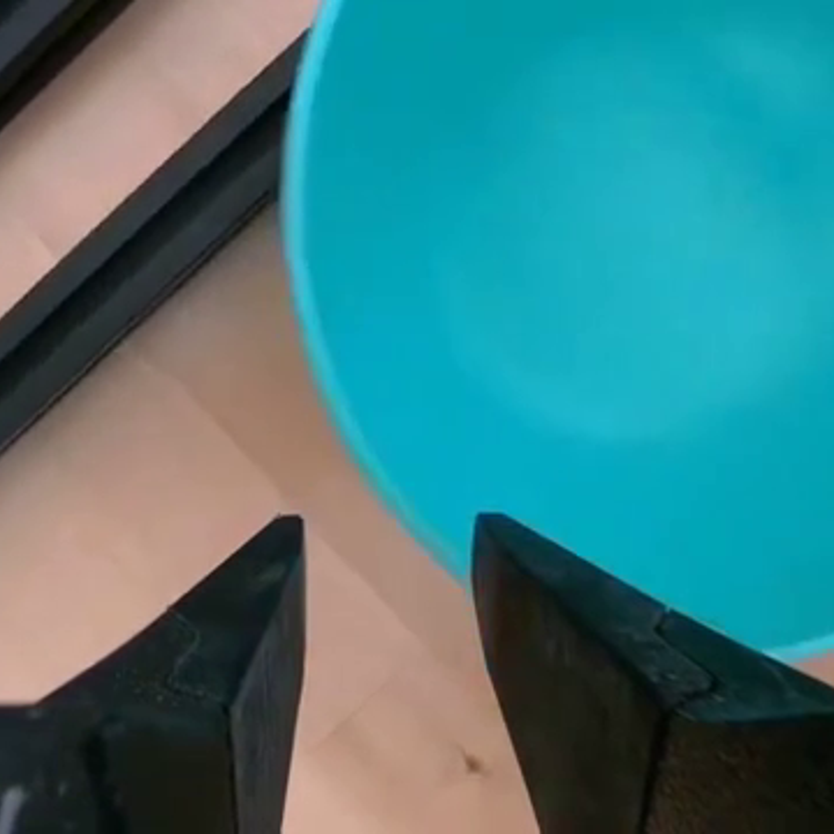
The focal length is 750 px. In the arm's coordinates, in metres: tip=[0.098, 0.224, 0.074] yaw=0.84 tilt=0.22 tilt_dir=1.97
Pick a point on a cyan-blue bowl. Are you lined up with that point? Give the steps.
Cyan-blue bowl: pixel (689, 302)
Going straight down, the gripper lands at: (334, 449)
Offset right in the picture ≈ 0.084 m
Offset up in the picture ≈ 0.038 m
Picture right, in the arm's axes = (cos(yaw), sin(yaw)) = (cos(0.84), sin(0.84)) = (0.667, 0.745)
Picture up, in the arm's axes = (-sin(yaw), cos(yaw)) = (-0.745, 0.667)
Move = offset right × picture right + offset up × picture up = 0.084 × (0.667, 0.745) + 0.038 × (-0.745, 0.667) = (0.028, 0.088) m
Target = tip + move = (0.098, 0.224) + (0.028, 0.088) = (0.126, 0.312) m
Distance to move = √(0.028² + 0.088²) = 0.092 m
Lined up (within 0.02 m)? 0.092 ≥ 0.02, so no
